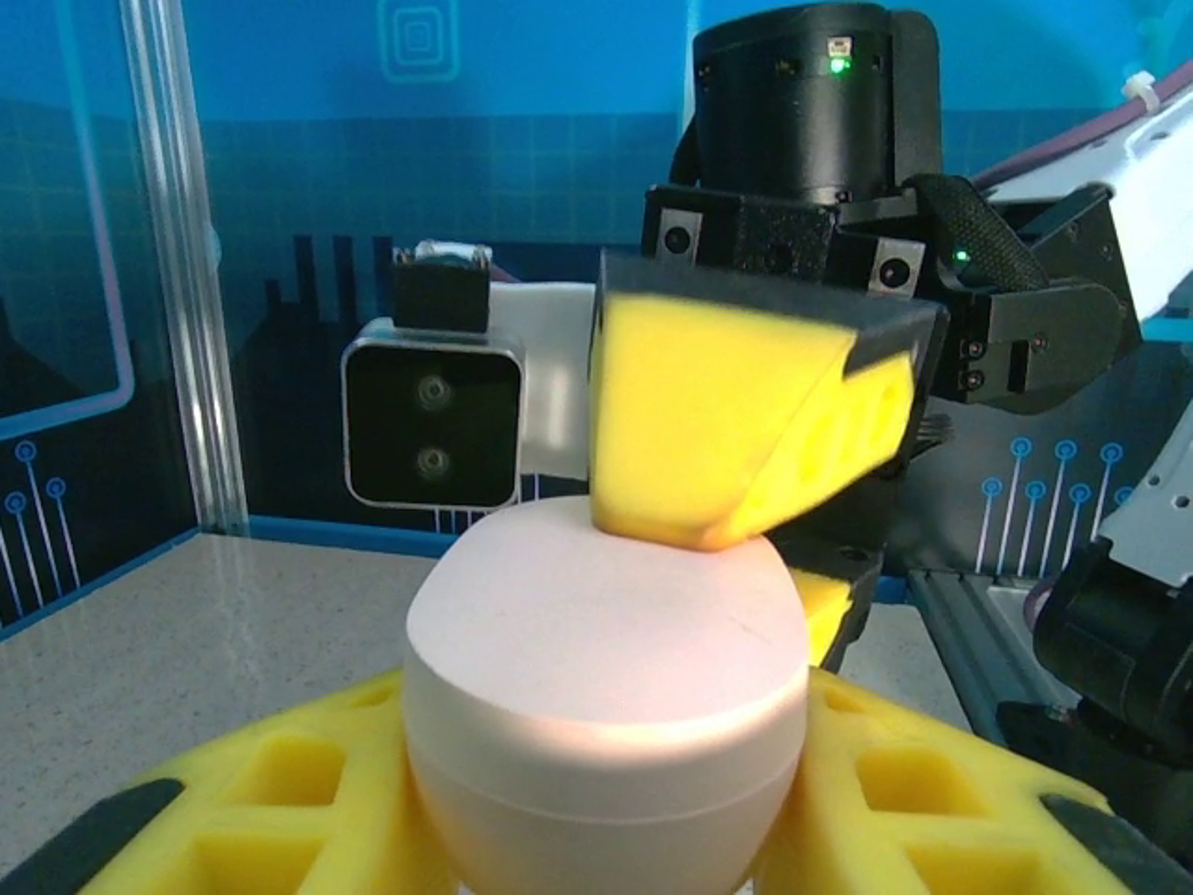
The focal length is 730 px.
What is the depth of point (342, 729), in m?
0.067
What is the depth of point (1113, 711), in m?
0.336
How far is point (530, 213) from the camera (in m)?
0.669
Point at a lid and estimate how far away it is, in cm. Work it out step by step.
Location: (599, 675)
Opposite edges: (409, 647), (805, 671)
Span in pixels = sqrt((805 - 409)^2 + (671 - 647)^2) = 397 px
Physical span: about 3.4 cm
Distance = focal length * physical span / span in pixels = 730 * 3.4 / 397 = 6.3 cm
